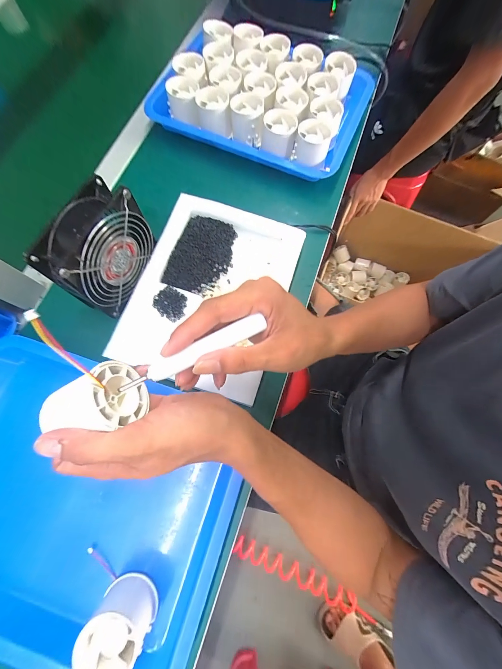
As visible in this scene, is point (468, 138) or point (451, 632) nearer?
point (451, 632)

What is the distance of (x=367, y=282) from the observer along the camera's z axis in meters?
1.055

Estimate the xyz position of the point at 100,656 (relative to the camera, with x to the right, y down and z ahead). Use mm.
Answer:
(-128, 274, 220)

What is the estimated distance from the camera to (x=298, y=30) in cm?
49.3

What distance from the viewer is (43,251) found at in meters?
0.253

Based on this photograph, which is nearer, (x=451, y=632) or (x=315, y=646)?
(x=451, y=632)

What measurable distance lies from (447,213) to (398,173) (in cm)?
82.3

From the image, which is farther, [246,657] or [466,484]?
[246,657]

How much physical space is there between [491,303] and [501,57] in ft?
1.936

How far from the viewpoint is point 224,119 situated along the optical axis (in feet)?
1.303

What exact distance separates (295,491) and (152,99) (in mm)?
577

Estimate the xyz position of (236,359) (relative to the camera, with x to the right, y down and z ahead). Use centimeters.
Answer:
(-1.1, 1.8, 19.0)

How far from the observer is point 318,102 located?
1.355ft

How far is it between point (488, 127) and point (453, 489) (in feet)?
3.269

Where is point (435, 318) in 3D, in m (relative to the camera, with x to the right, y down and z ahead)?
(0.246, -0.021, 0.345)

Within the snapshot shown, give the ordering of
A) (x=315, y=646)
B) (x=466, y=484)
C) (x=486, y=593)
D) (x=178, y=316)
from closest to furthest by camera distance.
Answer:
(x=486, y=593) → (x=466, y=484) → (x=178, y=316) → (x=315, y=646)

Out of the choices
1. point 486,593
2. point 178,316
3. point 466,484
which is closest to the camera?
point 486,593

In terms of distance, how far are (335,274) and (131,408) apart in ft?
3.342

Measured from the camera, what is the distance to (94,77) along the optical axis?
113.9 cm

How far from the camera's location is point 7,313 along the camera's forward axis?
323 mm

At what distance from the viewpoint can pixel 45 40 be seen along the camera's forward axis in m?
0.955

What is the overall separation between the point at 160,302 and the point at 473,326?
0.351 meters

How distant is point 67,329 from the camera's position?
33.1 centimetres
